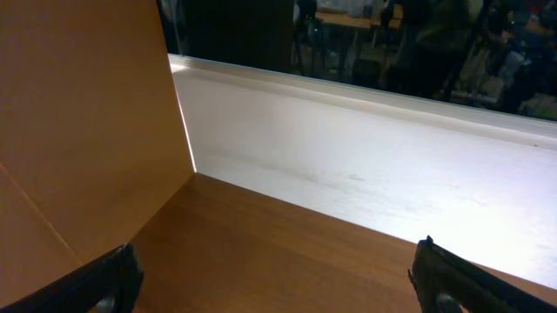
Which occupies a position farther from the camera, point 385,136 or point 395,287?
point 395,287

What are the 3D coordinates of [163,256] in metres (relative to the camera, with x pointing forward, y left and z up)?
(0.736, 0.301, -0.260)

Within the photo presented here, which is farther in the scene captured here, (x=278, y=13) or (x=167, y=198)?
(x=167, y=198)

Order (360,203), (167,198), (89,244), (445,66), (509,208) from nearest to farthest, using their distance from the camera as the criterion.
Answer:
(445,66) < (509,208) < (89,244) < (360,203) < (167,198)

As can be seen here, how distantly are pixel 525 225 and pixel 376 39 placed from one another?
51.9cm

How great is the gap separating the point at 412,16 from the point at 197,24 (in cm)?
49.7

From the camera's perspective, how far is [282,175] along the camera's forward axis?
81.9 centimetres

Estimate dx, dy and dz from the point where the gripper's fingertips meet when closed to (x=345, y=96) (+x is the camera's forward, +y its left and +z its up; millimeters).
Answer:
(514, -147, 165)

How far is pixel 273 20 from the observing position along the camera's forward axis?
63.9 cm

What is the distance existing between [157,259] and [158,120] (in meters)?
0.36

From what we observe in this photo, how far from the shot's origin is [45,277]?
0.56m

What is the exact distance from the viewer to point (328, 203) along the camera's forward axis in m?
0.81

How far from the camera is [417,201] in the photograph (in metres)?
0.69

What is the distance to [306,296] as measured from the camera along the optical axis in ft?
2.16

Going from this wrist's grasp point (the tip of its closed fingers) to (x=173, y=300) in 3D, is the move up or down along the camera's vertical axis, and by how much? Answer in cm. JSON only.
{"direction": "down", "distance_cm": 29.8}

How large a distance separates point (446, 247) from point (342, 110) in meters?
0.47

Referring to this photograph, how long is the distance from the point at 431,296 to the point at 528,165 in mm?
627

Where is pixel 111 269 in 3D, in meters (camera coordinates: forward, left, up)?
(0.079, 0.047, -0.032)

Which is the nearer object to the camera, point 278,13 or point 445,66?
point 445,66

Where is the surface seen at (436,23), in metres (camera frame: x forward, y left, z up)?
(0.524, -0.297, 0.252)

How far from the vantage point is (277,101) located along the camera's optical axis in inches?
26.65

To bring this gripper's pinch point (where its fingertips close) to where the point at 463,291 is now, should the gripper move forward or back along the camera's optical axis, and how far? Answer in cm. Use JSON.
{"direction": "back", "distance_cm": 2.4}

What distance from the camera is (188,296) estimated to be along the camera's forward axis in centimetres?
65.6

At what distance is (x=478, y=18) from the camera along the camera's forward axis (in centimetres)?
49.5

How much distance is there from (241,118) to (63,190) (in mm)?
418

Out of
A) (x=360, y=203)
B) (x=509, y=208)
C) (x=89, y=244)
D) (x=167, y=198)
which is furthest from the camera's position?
(x=167, y=198)

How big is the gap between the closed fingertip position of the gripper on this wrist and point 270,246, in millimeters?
696
